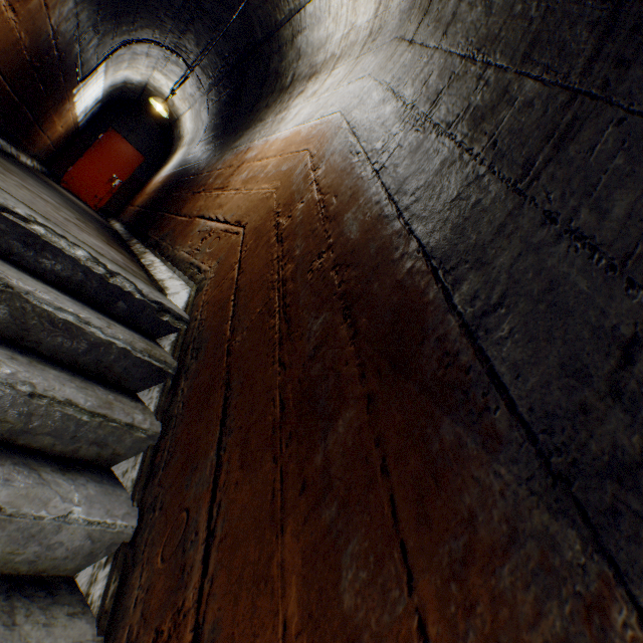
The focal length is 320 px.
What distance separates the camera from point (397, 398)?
0.72 metres

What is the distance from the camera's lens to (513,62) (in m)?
1.12

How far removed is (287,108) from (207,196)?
1.14 metres

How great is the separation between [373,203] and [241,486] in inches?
41.0

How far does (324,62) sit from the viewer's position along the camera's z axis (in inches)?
116

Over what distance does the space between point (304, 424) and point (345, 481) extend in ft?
0.63

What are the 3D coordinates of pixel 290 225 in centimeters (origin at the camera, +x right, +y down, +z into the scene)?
(-15, -47, 156)

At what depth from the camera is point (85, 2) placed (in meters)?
3.20

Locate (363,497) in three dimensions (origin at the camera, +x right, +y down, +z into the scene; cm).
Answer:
(8, 35, 64)

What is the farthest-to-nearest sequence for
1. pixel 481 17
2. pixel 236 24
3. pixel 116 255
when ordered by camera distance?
pixel 236 24, pixel 116 255, pixel 481 17

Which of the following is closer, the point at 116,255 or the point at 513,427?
the point at 513,427

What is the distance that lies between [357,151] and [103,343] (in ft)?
4.61

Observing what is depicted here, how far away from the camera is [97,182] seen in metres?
9.01

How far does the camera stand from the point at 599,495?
448 mm

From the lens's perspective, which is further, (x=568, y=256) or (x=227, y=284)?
(x=227, y=284)

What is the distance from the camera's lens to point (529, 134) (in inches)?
35.8

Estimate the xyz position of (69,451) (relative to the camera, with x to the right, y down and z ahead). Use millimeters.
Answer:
(-829, 428, 1059)

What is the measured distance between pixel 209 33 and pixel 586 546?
6.35 m

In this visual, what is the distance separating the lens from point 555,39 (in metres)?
1.01

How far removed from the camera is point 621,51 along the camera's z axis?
819 millimetres

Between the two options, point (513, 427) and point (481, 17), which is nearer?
point (513, 427)

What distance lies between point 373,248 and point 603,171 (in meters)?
0.58

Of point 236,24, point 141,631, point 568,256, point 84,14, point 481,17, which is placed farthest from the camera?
point 236,24
